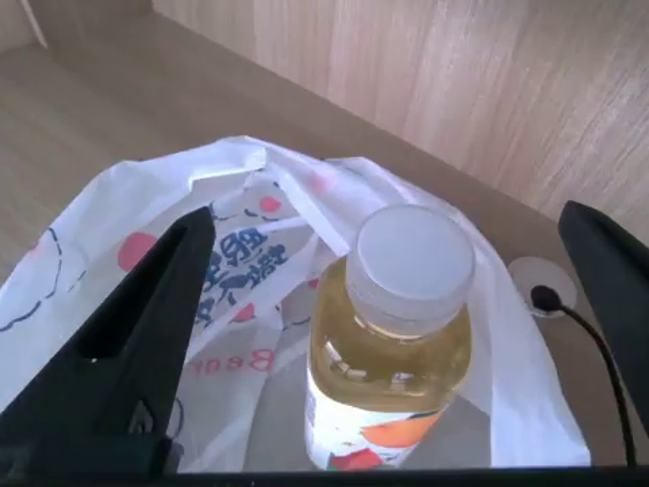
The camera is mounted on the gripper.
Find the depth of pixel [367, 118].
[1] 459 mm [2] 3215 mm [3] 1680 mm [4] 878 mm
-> 1
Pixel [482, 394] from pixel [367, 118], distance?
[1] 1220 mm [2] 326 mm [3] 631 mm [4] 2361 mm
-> 2
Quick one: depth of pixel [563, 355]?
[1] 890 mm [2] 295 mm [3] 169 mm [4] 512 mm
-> 2
